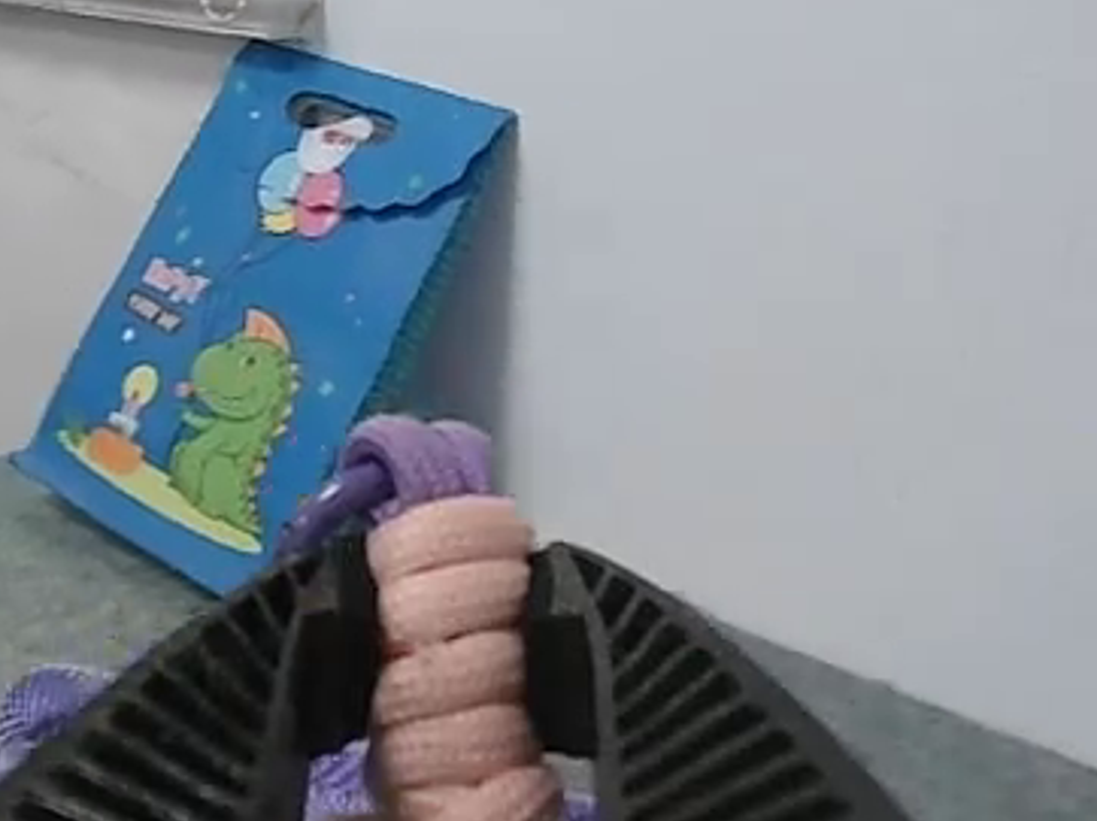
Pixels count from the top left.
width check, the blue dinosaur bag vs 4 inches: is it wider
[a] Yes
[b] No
[a]
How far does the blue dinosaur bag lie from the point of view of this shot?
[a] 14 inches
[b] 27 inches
[b]
